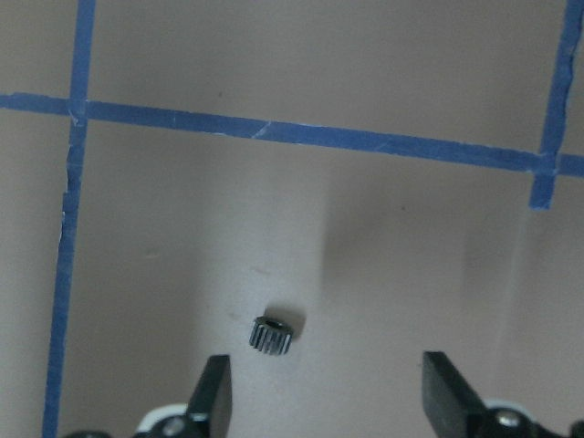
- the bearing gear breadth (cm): 2.1
